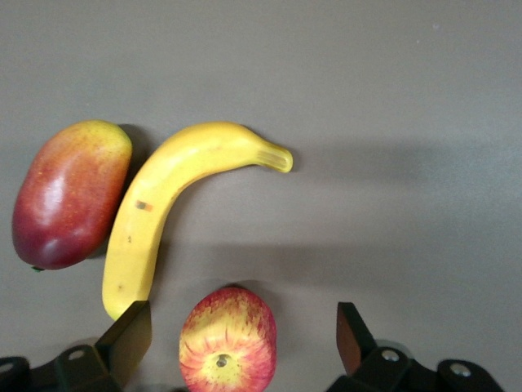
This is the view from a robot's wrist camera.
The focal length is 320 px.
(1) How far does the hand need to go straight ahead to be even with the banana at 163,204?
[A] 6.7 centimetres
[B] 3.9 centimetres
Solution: A
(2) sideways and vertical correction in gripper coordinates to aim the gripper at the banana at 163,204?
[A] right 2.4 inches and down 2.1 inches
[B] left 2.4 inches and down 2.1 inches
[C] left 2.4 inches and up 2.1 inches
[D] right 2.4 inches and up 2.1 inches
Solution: C
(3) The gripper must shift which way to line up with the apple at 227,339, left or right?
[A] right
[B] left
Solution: B
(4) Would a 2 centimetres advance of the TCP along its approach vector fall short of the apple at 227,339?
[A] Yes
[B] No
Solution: A
